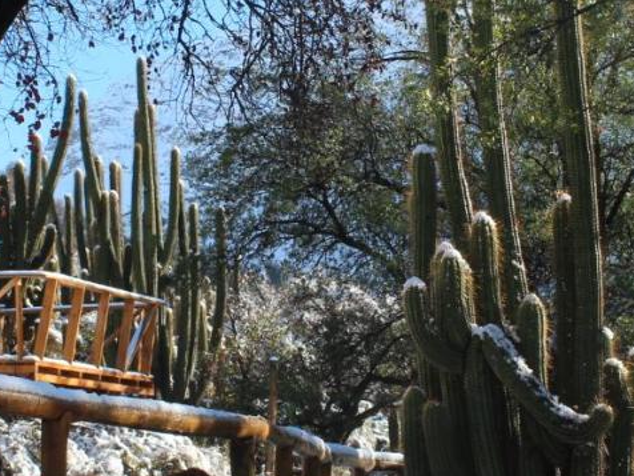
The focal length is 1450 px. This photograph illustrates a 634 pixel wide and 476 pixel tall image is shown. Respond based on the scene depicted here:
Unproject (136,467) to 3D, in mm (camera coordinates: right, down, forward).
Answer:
(-2456, 3113, 19657)

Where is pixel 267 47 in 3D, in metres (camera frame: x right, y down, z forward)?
(-0.31, -1.17, 8.88)

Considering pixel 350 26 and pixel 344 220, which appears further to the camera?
pixel 344 220

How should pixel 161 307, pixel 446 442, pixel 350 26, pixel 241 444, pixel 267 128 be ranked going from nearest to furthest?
pixel 241 444 → pixel 350 26 → pixel 446 442 → pixel 267 128 → pixel 161 307

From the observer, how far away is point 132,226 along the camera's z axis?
22.4 meters

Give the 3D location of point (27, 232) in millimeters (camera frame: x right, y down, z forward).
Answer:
(-4249, -78, 21132)

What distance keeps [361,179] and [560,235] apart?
923cm

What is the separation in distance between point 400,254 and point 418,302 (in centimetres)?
1071

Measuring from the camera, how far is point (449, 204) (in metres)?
11.8

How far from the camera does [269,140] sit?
18777 millimetres

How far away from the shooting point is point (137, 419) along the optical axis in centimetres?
634

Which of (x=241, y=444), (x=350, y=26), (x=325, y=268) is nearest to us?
(x=241, y=444)

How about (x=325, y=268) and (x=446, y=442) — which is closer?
(x=446, y=442)

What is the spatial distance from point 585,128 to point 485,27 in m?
1.10

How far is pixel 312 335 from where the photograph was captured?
83.8 ft

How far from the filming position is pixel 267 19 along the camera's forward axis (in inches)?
347

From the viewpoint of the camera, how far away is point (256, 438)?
7.57 meters

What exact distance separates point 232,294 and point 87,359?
5464mm

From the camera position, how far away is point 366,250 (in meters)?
20.9

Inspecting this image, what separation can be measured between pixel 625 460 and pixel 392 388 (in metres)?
13.5

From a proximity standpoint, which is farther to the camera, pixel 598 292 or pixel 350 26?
pixel 598 292

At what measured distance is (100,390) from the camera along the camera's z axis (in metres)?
15.4

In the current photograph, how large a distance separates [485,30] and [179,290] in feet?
40.9
